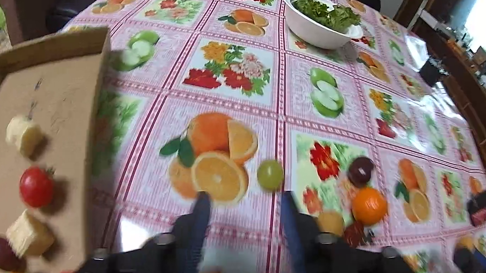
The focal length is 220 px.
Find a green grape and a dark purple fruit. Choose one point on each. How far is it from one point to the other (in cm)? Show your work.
Green grape: at (271, 175), depth: about 17.6 cm
Dark purple fruit: at (361, 170), depth: about 18.5 cm
Offset across the image: about 8.9 cm
Depth offset = 18.5 - 17.6 = 0.9 cm
Distance = sqrt(offset across the image^2 + depth offset^2) = sqrt(8.9^2 + 0.9^2) = 8.9 cm
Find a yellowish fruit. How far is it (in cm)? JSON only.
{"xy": [330, 222], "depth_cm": 14.9}
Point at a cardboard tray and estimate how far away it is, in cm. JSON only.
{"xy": [60, 99], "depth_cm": 16.8}
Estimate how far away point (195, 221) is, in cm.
8.7
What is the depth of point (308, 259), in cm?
7.0
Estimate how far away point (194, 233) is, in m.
0.082
